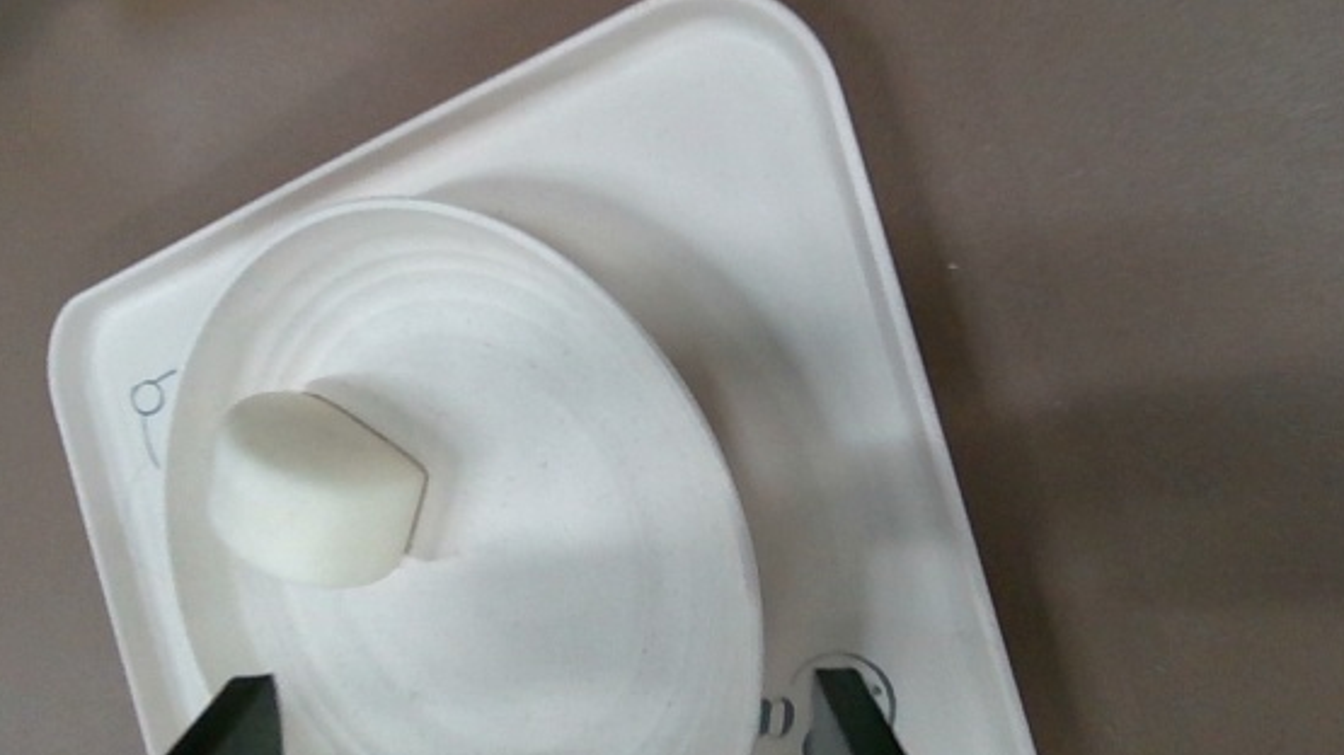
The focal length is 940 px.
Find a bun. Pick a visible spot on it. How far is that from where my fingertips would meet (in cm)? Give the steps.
Where the fingertips would meet: at (547, 690), depth ≈ 16.4 cm
Bun: at (323, 487), depth ≈ 25.0 cm
Ahead = object depth - fingertip depth = 25.0 - 16.4 = 8.6 cm
Right of the fingertips ≈ -6.6 cm
Down from the fingertips ≈ -2.3 cm
Total distance = √(ahead² + right² + down²) = √(8.6² + (-6.6)² + (-2.3)²) = 11.1 cm
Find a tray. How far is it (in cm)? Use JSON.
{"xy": [797, 250], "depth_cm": 21.4}
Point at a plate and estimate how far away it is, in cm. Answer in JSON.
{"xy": [531, 565], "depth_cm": 25.8}
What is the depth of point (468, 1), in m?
0.253
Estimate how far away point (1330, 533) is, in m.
0.174
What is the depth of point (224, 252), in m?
0.307
